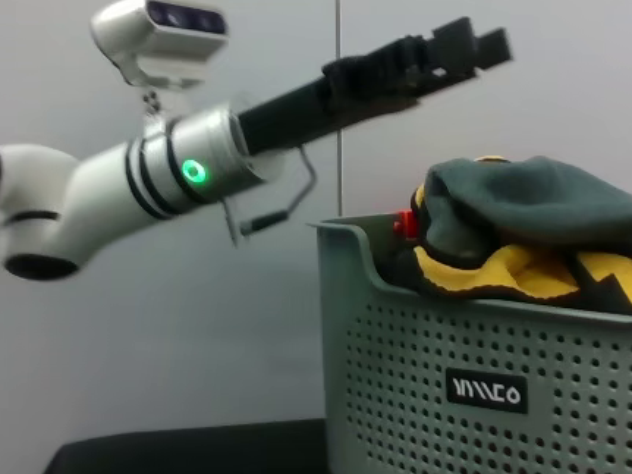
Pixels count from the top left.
Where in the image can you see the box? Return JSON.
Answer: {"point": [557, 405]}
Camera distance of the surface at (x=16, y=126) (centimetres)? Return JSON.
Answer: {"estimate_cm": 73.1}
